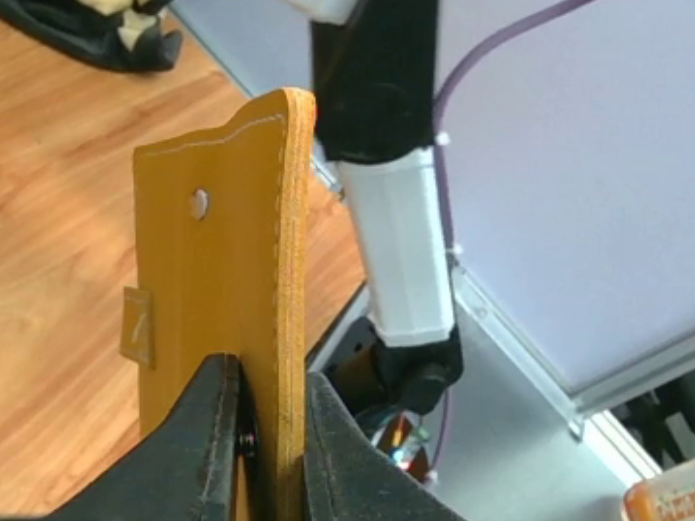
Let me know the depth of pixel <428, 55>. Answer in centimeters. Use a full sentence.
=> The range from the camera to pixel <428, 55> is 40.0 cm.
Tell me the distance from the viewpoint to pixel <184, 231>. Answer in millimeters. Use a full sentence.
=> Measured from the camera, pixel <184, 231> is 160 mm away.
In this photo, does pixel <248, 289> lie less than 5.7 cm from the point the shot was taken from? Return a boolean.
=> False
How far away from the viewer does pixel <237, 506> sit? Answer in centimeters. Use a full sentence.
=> Pixel <237, 506> is at a depth of 12.1 cm.
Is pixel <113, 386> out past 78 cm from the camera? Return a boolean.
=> False
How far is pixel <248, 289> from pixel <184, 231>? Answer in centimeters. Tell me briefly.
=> Straight-line distance, pixel <248, 289> to pixel <184, 231>: 3.7 cm.
